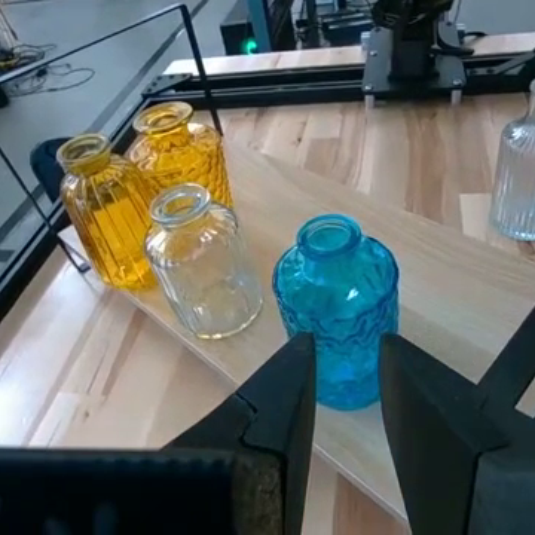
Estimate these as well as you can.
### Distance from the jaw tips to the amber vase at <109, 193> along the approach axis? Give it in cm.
Estimated 22.7 cm.

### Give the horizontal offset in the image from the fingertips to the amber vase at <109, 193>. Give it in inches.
5.8 in left, approximately.

